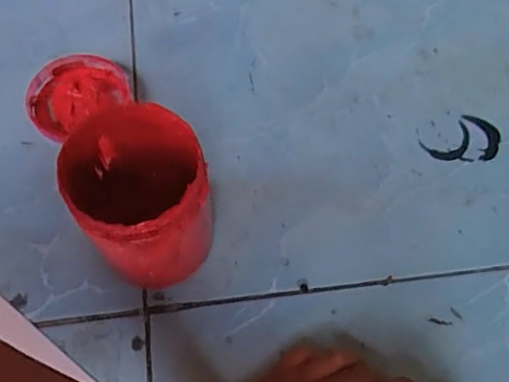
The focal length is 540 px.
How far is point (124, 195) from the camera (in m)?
0.34
